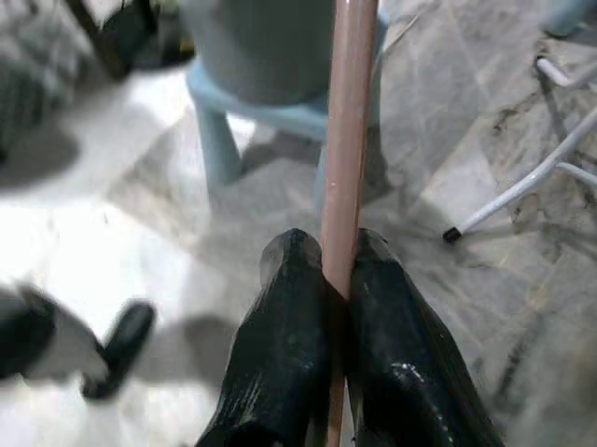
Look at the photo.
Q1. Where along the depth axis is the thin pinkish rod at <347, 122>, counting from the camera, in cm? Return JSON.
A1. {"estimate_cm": 7.4}

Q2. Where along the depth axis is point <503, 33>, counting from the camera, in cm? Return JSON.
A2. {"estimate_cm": 97.7}

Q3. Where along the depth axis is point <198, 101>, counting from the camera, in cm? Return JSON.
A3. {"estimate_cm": 63.5}

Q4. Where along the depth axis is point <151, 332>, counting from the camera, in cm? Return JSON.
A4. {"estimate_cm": 70.0}

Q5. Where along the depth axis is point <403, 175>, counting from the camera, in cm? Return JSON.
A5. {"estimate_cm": 82.8}

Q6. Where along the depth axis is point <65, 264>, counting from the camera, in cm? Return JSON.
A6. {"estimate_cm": 76.7}

